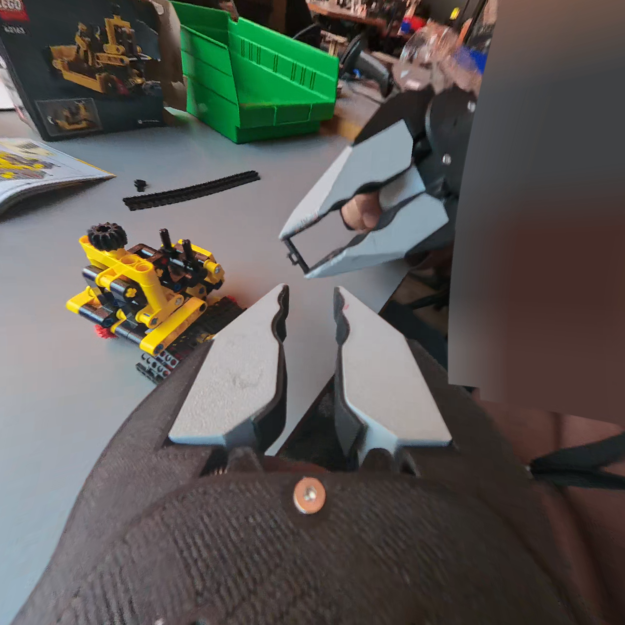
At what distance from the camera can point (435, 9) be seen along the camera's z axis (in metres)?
4.090

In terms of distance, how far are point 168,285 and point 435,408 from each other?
5.61 inches

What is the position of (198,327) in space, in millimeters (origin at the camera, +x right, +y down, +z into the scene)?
(-66, 9, 152)

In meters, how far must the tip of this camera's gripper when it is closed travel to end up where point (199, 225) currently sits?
0.163

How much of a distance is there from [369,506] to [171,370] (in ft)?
0.410

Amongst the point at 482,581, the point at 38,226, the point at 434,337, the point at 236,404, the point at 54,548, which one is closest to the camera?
the point at 482,581

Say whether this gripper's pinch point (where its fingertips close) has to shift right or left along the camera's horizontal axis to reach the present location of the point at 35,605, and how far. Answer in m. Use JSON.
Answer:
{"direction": "left", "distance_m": 0.042}

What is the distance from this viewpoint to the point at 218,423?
6.7 centimetres

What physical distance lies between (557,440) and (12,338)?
361 millimetres

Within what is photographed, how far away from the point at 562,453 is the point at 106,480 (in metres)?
0.243

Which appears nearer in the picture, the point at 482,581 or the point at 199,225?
the point at 482,581

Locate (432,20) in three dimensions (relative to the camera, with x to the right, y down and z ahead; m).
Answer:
(1.868, -4.550, 4.084)

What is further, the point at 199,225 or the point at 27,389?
the point at 199,225

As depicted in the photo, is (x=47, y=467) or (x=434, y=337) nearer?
(x=47, y=467)

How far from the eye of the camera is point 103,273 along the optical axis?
120 mm

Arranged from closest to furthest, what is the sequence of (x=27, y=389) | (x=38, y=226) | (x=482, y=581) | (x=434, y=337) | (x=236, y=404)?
(x=482, y=581)
(x=236, y=404)
(x=27, y=389)
(x=38, y=226)
(x=434, y=337)

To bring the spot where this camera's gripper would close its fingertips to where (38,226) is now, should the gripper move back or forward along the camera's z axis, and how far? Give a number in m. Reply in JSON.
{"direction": "forward", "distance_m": 0.058}

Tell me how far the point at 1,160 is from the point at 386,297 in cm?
35.8

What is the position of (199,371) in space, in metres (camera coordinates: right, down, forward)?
(-0.035, 0.018, 0.081)

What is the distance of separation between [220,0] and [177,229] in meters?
2.540

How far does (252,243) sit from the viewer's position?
0.252 meters

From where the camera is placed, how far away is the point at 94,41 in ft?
0.864

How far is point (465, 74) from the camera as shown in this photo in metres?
0.571

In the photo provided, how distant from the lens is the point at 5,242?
193mm

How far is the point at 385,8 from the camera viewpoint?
2909 millimetres

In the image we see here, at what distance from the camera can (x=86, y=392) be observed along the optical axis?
0.144 metres

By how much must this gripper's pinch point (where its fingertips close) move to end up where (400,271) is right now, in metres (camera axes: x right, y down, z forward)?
(0.092, -0.028, 0.122)
